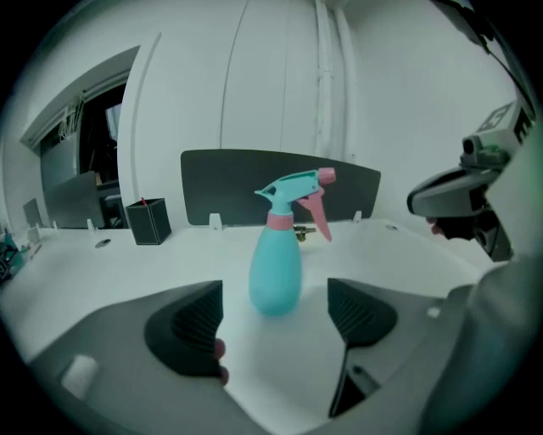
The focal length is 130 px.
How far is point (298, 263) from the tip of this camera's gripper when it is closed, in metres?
0.05

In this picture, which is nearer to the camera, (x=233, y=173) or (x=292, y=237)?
(x=292, y=237)

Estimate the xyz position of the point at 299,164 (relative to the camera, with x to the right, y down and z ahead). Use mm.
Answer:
(85, -167, 388)

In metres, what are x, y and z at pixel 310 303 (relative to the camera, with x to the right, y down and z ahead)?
(0.060, 0.139, 0.176)

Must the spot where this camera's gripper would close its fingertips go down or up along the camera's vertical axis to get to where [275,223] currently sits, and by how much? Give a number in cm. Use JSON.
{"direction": "up", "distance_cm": 4.5}

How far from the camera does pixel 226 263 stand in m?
0.26

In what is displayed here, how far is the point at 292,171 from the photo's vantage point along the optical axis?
0.39 metres

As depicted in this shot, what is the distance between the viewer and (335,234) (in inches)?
16.10

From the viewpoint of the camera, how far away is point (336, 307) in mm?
74

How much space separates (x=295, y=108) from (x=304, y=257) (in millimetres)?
716

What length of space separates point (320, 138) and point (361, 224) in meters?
0.47

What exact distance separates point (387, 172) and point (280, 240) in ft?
2.81

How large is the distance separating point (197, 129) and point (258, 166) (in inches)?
16.03

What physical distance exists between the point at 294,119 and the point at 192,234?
70.5 cm

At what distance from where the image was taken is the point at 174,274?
0.20 metres

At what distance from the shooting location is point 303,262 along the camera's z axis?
27.7cm

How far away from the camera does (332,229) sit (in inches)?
17.68

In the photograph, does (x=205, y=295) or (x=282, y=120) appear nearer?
(x=205, y=295)

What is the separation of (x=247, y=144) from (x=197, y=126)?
0.831 ft

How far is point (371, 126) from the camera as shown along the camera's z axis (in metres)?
0.62

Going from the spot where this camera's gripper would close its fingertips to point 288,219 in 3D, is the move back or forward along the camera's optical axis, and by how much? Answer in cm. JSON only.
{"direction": "forward", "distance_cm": 2.8}

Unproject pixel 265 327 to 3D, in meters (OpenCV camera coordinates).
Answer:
(-0.010, 0.149, 0.139)

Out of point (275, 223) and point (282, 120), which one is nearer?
point (275, 223)

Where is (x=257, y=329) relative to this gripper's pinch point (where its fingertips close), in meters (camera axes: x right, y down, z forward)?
(-0.029, 0.096, 0.026)

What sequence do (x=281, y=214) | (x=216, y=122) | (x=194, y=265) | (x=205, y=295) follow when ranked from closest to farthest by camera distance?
(x=205, y=295) → (x=281, y=214) → (x=194, y=265) → (x=216, y=122)

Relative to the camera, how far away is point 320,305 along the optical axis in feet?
0.57

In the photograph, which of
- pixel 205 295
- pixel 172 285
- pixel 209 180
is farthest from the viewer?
pixel 209 180
